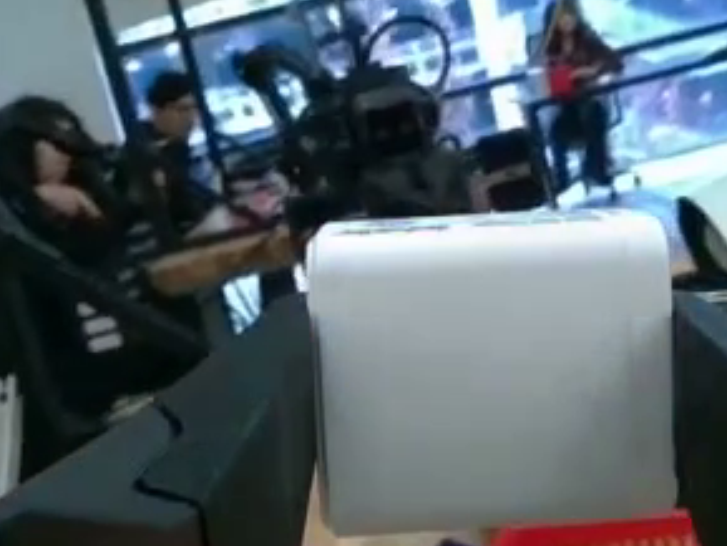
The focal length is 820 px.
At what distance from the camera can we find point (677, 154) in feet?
14.147

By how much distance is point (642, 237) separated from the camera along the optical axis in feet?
0.322

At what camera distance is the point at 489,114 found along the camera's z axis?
4.348 metres

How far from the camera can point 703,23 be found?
4.212m

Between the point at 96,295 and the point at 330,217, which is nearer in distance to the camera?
the point at 330,217

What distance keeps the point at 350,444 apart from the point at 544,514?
2.6 cm

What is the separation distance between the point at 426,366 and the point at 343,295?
13 mm

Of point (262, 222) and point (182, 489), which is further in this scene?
point (262, 222)

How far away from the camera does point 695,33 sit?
4.224 m

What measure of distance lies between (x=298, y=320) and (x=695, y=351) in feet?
0.148

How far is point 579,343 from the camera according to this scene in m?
0.099

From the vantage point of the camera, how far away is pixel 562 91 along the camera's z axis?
418.8 centimetres

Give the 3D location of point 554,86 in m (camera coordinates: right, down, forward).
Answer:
(1.016, -0.987, 4.220)

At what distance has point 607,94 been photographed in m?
4.221

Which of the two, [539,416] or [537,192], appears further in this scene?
[537,192]

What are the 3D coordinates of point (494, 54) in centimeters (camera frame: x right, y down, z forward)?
(70.6, -117.7, 428.8)

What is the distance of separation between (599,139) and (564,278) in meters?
4.385

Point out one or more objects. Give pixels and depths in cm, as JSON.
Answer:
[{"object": "white block", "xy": [491, 366], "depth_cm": 10.0}]
